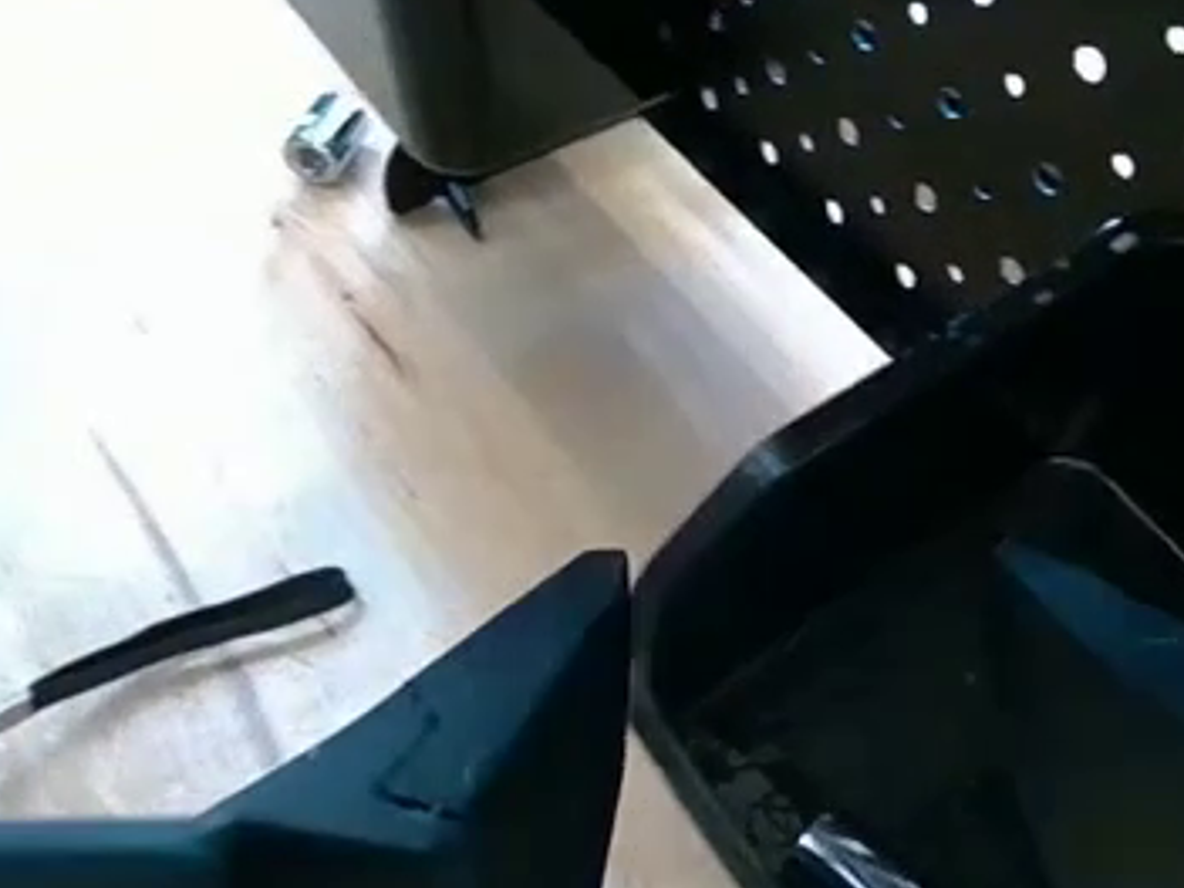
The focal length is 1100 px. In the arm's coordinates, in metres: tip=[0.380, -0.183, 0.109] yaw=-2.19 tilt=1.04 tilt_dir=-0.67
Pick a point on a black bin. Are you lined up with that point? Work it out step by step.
Black bin: pixel (1097, 606)
Going straight down, the gripper lands at: (754, 797)
Gap right in the picture ≈ 0.019 m
Gap up in the picture ≈ -0.011 m, ignoring height (the point only appears above the landing spot because of the viewpoint)
Picture right, in the arm's axes = (cos(yaw), sin(yaw)) = (cos(-2.19), sin(-2.19)) = (-0.580, -0.814)
Picture up, in the arm's axes = (-sin(yaw), cos(yaw)) = (0.814, -0.580)
Move = gap right · picture right + gap up · picture up = 0.019 · (-0.580, -0.814) + (-0.011) · (0.814, -0.580) = (-0.020, -0.009) m
New position = tip + move = (0.380, -0.183) + (-0.020, -0.009) = (0.360, -0.192) m
Distance to move = √((-0.020)² + (-0.009)²) = 0.022 m
Lined up (within 0.02 m)? 0.022 ≥ 0.02, so no
